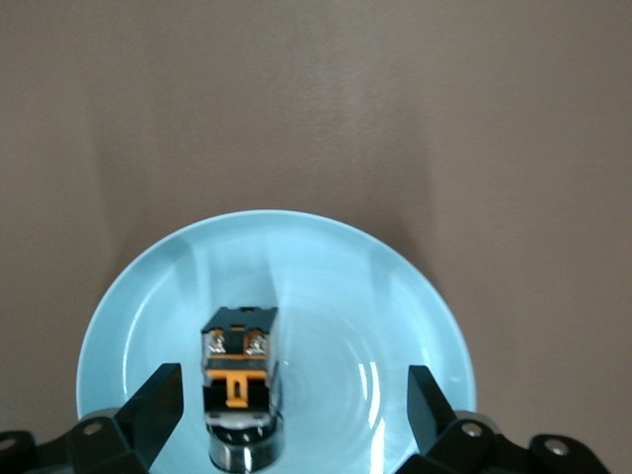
Quick one: depth of the plate at pixel (395,297)? No need to be exact. Answer: 18 cm
What's the depth to point (332,286)? No need to be exact. Answer: 19 cm
Which sits further from the lens, the switch at pixel (237,380) or point (61,366)? Answer: point (61,366)
Report the depth value at point (520,92). No need to be exact. Answer: 18 cm
Give me the range from the camera to point (119,127). No need to be exact. Answer: 18 cm
the depth at point (246,262)? No need to be exact. Answer: 19 cm
Please give distance of the plate at pixel (395,297) from the switch at pixel (237,380). No need to be exact. Answer: 8 cm
Camera distance of point (176,108)? No need to be exact. Answer: 18 cm
